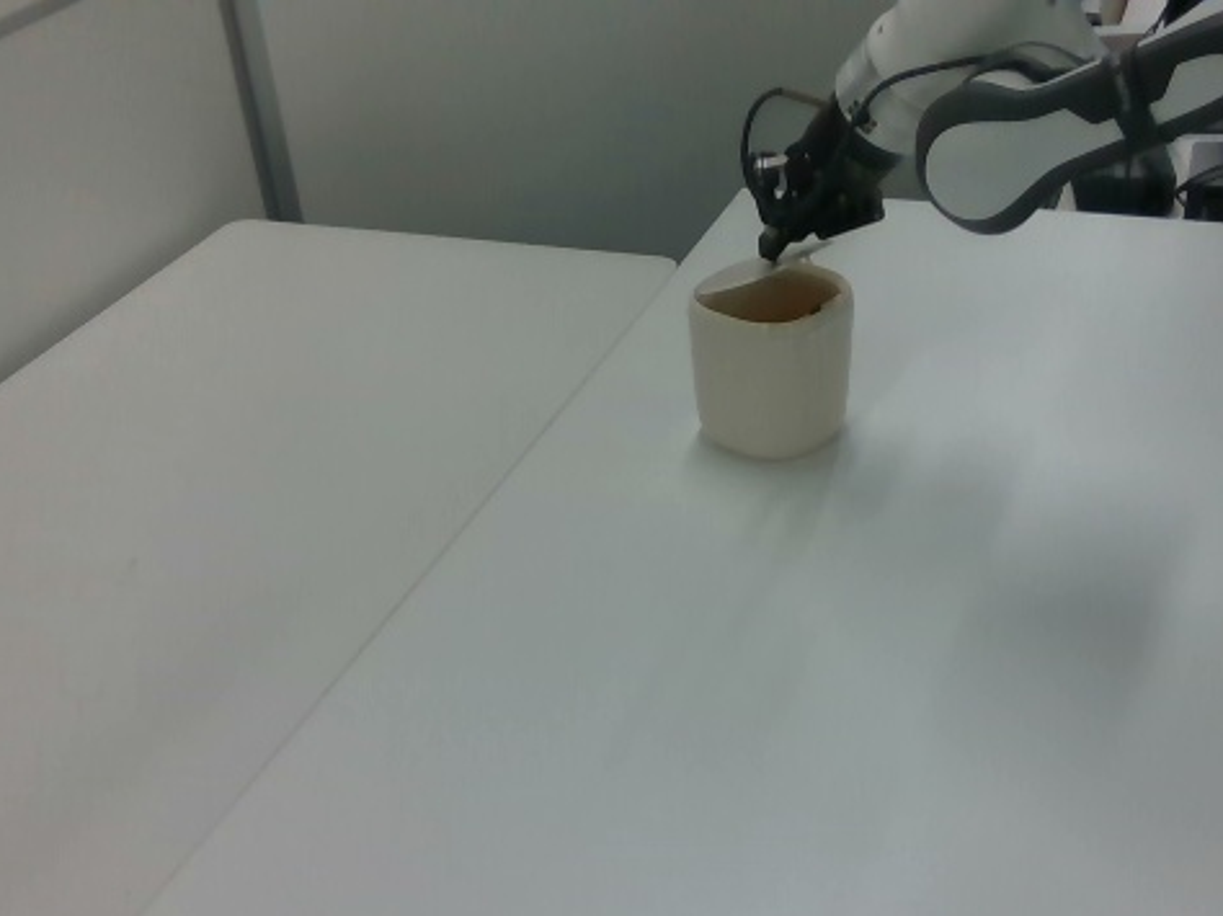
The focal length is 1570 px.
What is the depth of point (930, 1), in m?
1.082
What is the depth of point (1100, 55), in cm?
108.9
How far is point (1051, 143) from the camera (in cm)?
101.1
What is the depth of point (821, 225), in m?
1.313
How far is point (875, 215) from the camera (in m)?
1.297
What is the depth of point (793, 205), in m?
1.280
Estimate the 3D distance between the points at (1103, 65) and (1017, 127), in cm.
6.3
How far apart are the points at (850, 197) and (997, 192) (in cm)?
24.1
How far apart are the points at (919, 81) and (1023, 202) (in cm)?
14.5
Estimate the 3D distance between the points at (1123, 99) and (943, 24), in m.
0.166
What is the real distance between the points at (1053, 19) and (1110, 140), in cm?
12.7
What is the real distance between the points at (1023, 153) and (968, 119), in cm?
4.3
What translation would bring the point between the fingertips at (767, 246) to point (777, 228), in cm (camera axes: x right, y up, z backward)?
0.6, 0.7, 3.4
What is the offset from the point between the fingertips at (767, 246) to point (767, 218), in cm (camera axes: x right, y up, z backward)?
-0.4, 1.0, 5.7
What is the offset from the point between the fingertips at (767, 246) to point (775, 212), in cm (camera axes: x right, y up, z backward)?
0.2, 1.3, 6.0
